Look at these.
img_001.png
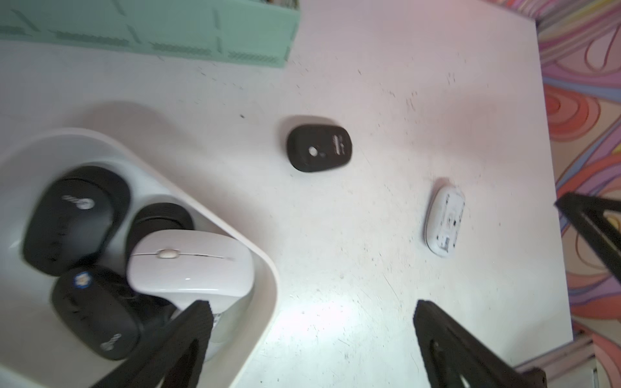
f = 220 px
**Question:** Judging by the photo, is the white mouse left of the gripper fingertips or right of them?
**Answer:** left

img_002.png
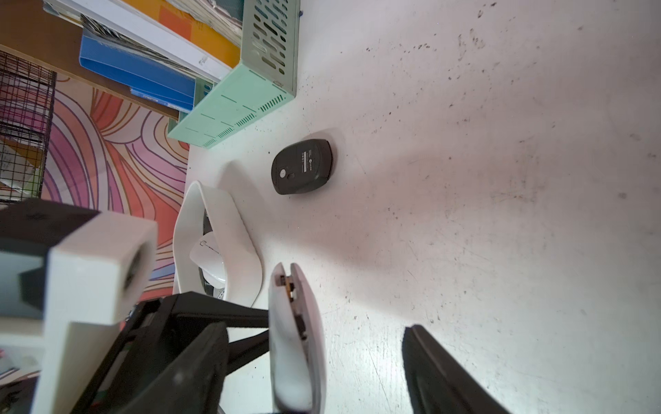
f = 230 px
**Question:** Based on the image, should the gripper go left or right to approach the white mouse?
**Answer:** left

